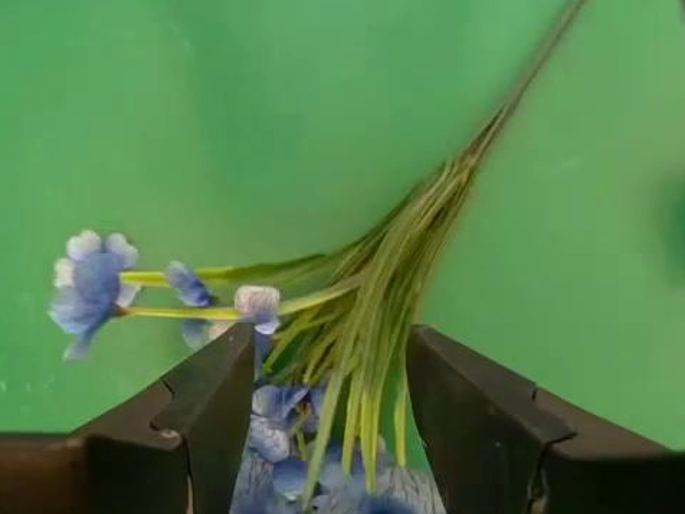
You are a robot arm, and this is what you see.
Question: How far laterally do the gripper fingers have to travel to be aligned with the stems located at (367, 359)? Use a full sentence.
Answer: Laterally, the stems located at (367, 359) lies away from the gripper tips by 2.7 centimetres right.

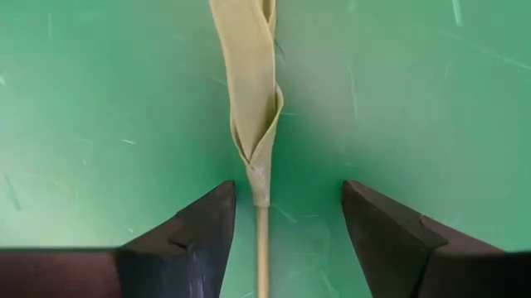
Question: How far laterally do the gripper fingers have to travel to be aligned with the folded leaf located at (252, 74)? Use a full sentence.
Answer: Laterally, the folded leaf located at (252, 74) lies away from the gripper tips by 1.5 centimetres left.

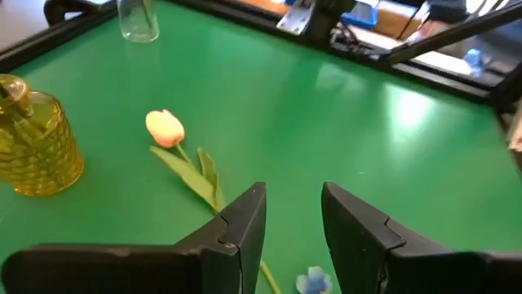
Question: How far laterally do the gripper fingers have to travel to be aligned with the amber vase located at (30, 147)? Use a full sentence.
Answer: Laterally, the amber vase located at (30, 147) lies away from the gripper tips by 19.6 centimetres left.

